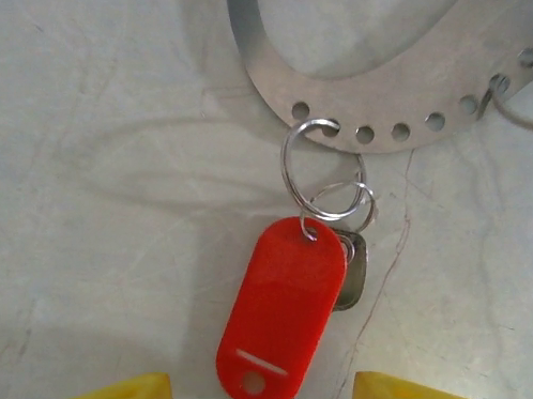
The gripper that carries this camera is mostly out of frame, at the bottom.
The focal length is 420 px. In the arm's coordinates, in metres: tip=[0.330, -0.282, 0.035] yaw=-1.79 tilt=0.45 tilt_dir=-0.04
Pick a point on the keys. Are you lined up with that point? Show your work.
Keys: pixel (277, 311)
Spot straight below the gripper: (264, 383)
Gap right in the image ≈ 0.003 m
Gap up in the image ≈ 0.017 m
Image right, in the arm's axes = (cos(yaw), sin(yaw)) = (cos(-1.79), sin(-1.79)) = (-0.217, -0.976)
Image up, in the arm's axes = (-sin(yaw), cos(yaw)) = (0.976, -0.217)
Move = gap right × image right + gap up × image up = 0.003 × (-0.217, -0.976) + 0.017 × (0.976, -0.217) = (0.016, -0.007) m
New position = tip + move = (0.330, -0.282) + (0.016, -0.007) = (0.346, -0.289) m
Distance to move = √(0.016² + (-0.007)²) = 0.017 m
Lined up (within 0.02 m)? 0.017 < 0.02, so yes
